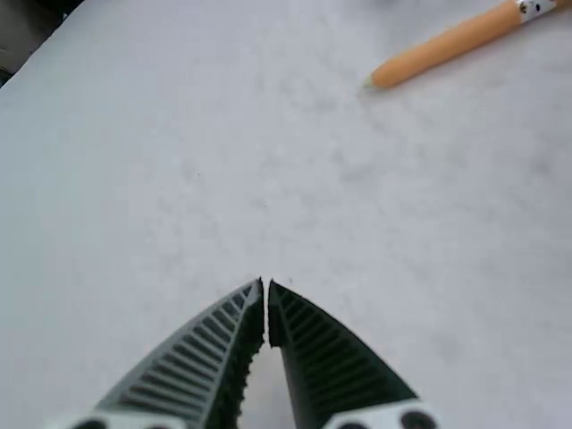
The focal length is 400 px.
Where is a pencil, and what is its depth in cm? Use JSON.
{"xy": [446, 40], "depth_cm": 16.8}
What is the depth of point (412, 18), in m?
0.193
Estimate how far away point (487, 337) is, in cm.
13.2
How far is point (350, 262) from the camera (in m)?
0.166
